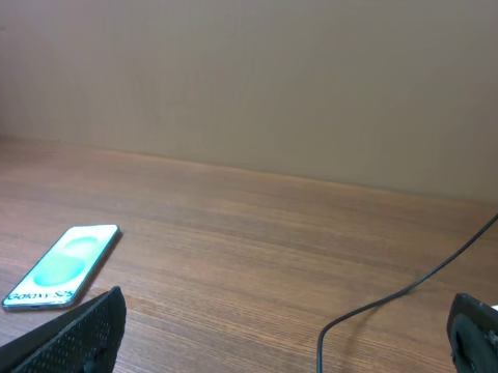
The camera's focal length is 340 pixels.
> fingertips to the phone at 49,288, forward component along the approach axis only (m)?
0.199 metres
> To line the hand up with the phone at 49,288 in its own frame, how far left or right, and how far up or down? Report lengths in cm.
25.1 centimetres left, then 17.2 centimetres down
